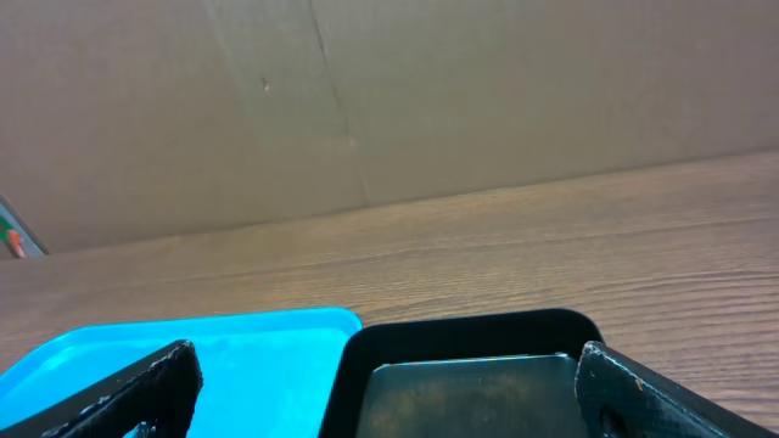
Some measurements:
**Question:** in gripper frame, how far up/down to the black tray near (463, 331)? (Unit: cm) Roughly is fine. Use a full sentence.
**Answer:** The up/down move of the end effector in its own frame that lines it up with the black tray near (463, 331) is 14 centimetres down.

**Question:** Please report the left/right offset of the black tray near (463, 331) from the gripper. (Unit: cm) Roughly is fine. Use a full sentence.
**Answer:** The TCP must translate sideways to align with the black tray near (463, 331), by 6 centimetres right.

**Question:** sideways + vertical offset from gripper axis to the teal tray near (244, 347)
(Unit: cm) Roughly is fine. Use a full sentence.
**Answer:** To center the teal tray near (244, 347) on the tool axis, the gripper moves 15 centimetres left and 22 centimetres down.

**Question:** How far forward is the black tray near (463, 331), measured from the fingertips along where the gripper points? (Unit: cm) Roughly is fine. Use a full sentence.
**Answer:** The fingertips would draw even with the black tray near (463, 331) after a forward move of 18 centimetres.

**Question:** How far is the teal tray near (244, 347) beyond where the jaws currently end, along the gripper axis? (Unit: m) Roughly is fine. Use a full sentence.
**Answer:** The forward distance from the fingertips along the gripper's axis to the teal tray near (244, 347) is 0.24 metres.

